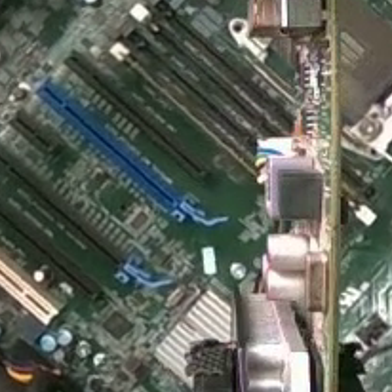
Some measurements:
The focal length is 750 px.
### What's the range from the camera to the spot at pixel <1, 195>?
15.1 in

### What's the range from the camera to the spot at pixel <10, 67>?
15.0 in

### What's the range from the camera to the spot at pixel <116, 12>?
14.8 in

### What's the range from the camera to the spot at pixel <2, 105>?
15.0 in

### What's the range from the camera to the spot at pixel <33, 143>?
14.8 in

